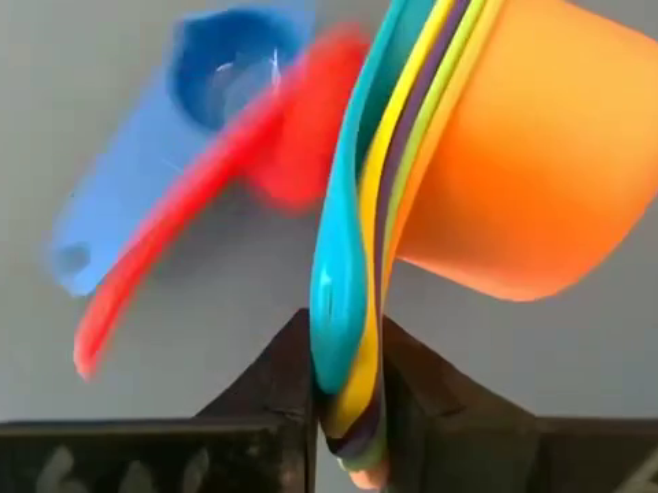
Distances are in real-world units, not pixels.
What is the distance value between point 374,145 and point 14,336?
17.1 centimetres

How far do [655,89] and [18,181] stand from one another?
0.20 metres

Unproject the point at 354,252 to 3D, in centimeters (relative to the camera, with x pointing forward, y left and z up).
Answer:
(7.7, -0.4, -0.1)

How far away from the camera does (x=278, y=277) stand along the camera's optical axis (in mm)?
182

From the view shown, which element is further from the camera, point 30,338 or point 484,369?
point 484,369

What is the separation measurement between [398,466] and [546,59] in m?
0.08

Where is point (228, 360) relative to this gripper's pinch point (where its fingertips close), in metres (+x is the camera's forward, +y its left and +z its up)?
(0.072, 0.044, -0.028)

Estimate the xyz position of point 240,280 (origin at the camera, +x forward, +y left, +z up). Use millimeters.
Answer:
(180, 37, -14)

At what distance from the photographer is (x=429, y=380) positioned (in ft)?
0.23

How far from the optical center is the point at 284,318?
184 mm

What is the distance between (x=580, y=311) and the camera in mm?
200

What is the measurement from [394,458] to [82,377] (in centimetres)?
15.5

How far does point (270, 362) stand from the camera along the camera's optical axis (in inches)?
2.91

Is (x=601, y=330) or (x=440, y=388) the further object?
(x=601, y=330)

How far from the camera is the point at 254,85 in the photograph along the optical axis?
0.529 ft

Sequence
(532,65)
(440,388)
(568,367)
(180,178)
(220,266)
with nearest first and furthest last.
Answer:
(440,388), (532,65), (180,178), (220,266), (568,367)

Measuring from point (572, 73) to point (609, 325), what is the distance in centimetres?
14.7

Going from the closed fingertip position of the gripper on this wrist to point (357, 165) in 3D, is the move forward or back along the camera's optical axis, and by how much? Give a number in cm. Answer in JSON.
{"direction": "back", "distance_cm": 2.5}

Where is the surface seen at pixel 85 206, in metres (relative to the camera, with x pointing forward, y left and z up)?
(0.166, 0.095, 0.016)

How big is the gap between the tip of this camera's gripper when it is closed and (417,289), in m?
0.09

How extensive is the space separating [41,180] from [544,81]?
174 mm

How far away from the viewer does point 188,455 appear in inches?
1.34

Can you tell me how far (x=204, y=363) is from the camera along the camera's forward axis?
181 mm

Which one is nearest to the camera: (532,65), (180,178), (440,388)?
(440,388)

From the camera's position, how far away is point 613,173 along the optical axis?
100mm

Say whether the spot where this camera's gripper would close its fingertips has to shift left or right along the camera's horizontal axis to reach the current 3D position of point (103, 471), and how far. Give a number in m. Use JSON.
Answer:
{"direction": "left", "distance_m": 0.020}
